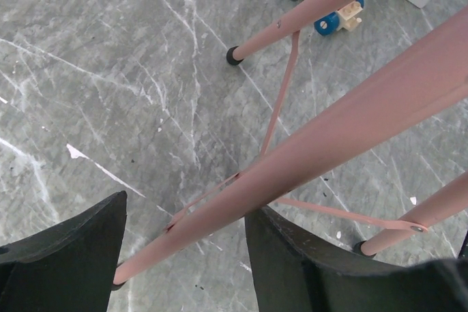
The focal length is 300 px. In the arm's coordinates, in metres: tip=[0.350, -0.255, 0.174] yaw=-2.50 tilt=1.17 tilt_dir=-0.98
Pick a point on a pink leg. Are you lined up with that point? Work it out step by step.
Pink leg: pixel (435, 74)
Where the gripper would land if lowered vertically: (173, 225)
Offset right in the picture: about 0.046 m
Offset up in the picture: about 0.012 m
Picture right, in the arm's axes = (cos(yaw), sin(yaw)) = (cos(-2.50), sin(-2.50)) = (-0.801, -0.598)
Picture up, in the arm's axes = (-sin(yaw), cos(yaw)) = (0.598, -0.801)
Move = offset right * picture right + offset up * picture up = 0.046 * (-0.801, -0.598) + 0.012 * (0.598, -0.801) = (-0.030, -0.037) m
Target = tip + move = (0.350, -0.255) + (-0.030, -0.037) = (0.320, -0.292) m
Length of the move = sqrt((-0.030)^2 + (-0.037)^2) = 0.048 m
Lined up (within 0.02 m)? 0.048 >= 0.02, so no
